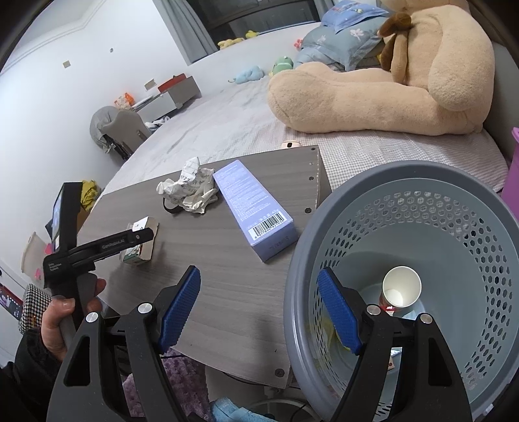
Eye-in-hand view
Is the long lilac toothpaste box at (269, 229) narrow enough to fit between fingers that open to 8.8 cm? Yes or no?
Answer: yes
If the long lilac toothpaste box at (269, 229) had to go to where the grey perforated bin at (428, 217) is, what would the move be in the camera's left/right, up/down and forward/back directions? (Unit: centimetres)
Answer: 20.9 right, then 1.0 up, then 1.4 forward
